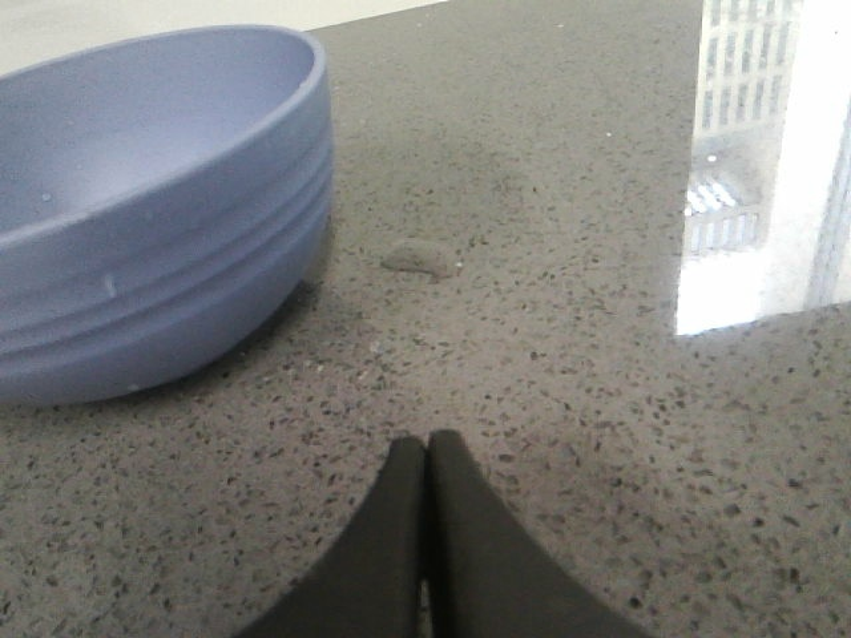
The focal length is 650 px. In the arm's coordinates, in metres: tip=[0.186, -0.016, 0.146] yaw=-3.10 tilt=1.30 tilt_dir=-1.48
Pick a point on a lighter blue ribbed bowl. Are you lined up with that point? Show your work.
Lighter blue ribbed bowl: at (153, 214)
Where the gripper would land, going straight down: (463, 574)
Offset right in the picture ≈ -0.047 m
Offset up in the picture ≈ 0.042 m
Picture right, in the arm's axes = (cos(yaw), sin(yaw)) = (cos(-3.10), sin(-3.10)) = (-0.999, -0.042)
Picture up, in the arm's axes = (-sin(yaw), cos(yaw)) = (0.042, -0.999)
Move = offset right × picture right + offset up × picture up = -0.047 × (-0.999, -0.042) + 0.042 × (0.042, -0.999) = (0.049, -0.040) m
New position = tip + move = (0.186, -0.016) + (0.049, -0.040) = (0.235, -0.056) m
Distance to move = √(0.049² + (-0.040)²) = 0.063 m
Lined up (within 0.02 m)? 0.063 ≥ 0.02, so no
